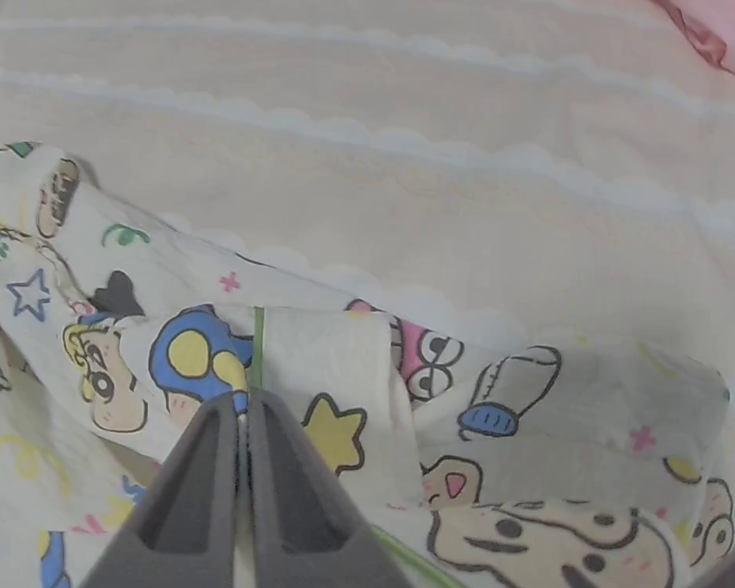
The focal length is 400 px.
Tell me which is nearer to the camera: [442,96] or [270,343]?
[270,343]

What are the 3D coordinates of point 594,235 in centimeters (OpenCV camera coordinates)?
(9.8, -2.0, 17.1)

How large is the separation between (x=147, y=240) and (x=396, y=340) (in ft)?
0.34

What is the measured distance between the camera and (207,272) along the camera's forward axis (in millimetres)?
150

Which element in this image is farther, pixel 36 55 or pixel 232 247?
pixel 36 55

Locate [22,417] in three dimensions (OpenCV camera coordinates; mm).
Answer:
(-109, 50, 104)

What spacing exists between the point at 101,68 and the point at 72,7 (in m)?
0.14

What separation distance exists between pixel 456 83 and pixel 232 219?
0.450 feet

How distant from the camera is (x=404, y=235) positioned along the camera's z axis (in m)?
0.17

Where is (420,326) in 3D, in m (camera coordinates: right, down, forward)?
(0.020, 0.012, 0.157)

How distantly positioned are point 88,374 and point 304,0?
26.4 cm

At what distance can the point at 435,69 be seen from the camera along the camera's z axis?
0.20 m

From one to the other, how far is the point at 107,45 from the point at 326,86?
186 millimetres

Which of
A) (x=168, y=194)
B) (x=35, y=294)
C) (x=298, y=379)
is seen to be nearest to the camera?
(x=298, y=379)

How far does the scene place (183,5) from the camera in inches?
9.19

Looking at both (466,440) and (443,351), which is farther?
(443,351)

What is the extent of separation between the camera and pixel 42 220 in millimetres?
151

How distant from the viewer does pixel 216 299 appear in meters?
0.15

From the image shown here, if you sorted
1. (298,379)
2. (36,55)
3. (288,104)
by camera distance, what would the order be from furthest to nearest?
(36,55)
(288,104)
(298,379)

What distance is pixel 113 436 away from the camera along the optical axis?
0.390 ft

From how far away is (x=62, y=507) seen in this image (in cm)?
9.7

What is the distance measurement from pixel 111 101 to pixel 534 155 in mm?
244

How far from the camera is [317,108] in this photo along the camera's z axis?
193mm
